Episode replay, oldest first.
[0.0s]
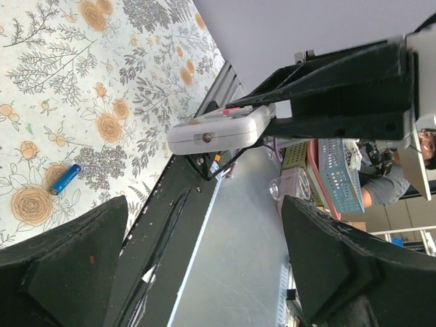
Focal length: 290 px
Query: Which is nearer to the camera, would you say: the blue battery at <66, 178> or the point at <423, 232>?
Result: the blue battery at <66, 178>
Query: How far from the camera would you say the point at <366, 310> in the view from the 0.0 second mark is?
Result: 7.0 centimeters
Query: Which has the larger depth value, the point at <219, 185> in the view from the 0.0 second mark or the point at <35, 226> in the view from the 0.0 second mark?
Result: the point at <219, 185> in the view from the 0.0 second mark
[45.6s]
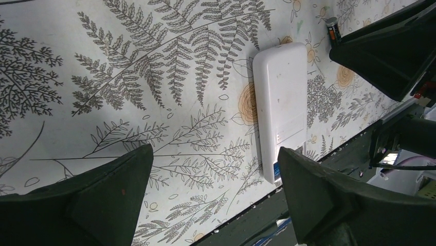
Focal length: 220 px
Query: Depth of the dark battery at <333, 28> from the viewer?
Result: 21.9 centimeters
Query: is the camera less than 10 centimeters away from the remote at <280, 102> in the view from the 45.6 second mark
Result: no
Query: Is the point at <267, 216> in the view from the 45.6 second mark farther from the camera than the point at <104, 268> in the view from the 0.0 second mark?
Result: yes
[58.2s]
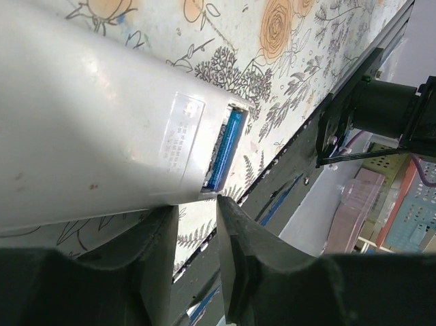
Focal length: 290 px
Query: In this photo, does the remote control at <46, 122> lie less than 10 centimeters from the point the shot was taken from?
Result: yes
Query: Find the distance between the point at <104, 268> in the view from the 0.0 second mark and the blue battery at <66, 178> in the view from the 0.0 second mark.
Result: 24.1 centimeters
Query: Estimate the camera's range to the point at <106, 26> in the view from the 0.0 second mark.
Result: 43.9 centimeters
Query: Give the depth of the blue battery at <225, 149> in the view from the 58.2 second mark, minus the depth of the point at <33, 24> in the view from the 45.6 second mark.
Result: 4.6 centimeters
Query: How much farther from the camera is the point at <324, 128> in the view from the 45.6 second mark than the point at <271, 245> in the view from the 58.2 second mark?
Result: 19.4 centimeters
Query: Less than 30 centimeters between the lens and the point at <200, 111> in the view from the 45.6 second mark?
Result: yes
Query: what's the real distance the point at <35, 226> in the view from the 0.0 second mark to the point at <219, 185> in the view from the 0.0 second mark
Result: 37.4 centimeters
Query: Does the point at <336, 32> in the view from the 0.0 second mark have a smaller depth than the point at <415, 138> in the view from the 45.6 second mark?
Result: no
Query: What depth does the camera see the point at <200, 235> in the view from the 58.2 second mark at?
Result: 19.0 centimeters
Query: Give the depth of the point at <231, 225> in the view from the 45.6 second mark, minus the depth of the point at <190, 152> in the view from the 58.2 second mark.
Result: 11.1 centimeters
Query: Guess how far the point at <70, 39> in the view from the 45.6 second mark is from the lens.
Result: 11.3 centimeters
